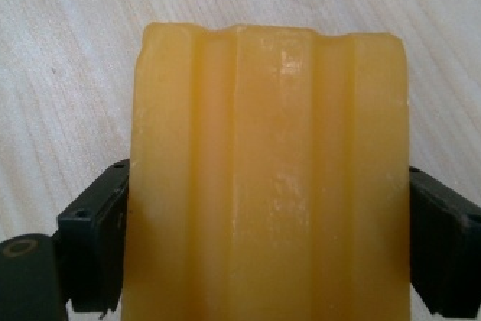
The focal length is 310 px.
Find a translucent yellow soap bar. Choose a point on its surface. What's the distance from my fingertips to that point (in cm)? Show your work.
Where the fingertips would meet: at (253, 175), depth ~ 11.2 cm
Translucent yellow soap bar: at (266, 243), depth ~ 7.2 cm
Forward = object depth - fingertip depth = 7.2 - 11.2 = -4.0 cm
Right of the fingertips ~ 0.0 cm
Down from the fingertips ~ 1.3 cm
Total distance = sqrt(forward**2 + right**2 + down**2) = sqrt((-4.0)**2 + 0.0**2 + 1.3**2) = 4.2 cm
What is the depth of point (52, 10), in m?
0.108
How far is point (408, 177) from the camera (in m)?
0.076
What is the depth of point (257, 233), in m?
0.072
